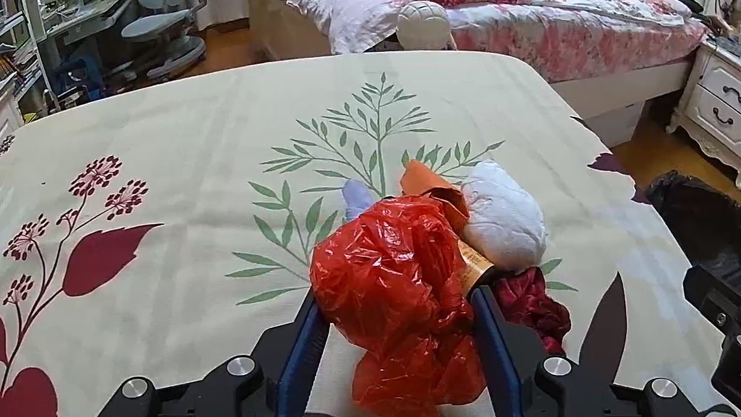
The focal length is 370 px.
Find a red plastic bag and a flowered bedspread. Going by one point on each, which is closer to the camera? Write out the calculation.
Red plastic bag: at (385, 278), depth ≈ 9.9 cm
Flowered bedspread: at (575, 17), depth ≈ 77.6 cm
Depths: 9.9 < 77.6
Answer: red plastic bag
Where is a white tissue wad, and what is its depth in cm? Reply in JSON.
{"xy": [505, 226], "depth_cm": 17.2}
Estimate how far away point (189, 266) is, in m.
0.180
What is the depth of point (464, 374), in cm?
10.6
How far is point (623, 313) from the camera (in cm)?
17.1
